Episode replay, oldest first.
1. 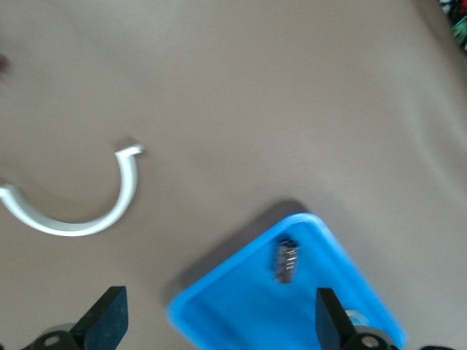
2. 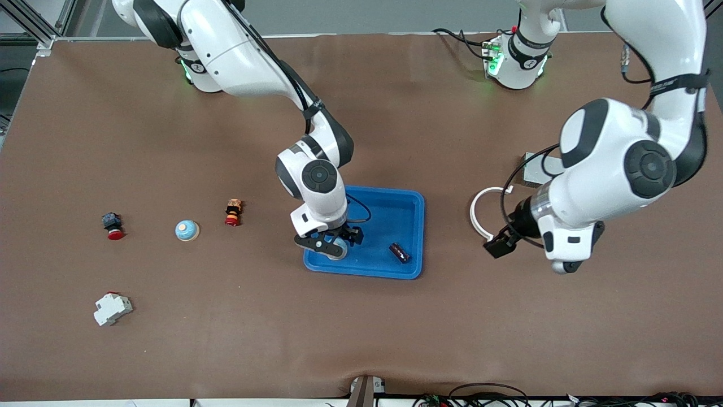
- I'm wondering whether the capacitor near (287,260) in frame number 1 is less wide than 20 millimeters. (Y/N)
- N
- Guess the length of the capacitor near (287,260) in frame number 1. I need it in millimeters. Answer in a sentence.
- The span of the capacitor near (287,260) in frame number 1 along its longest direction is 66 millimeters.
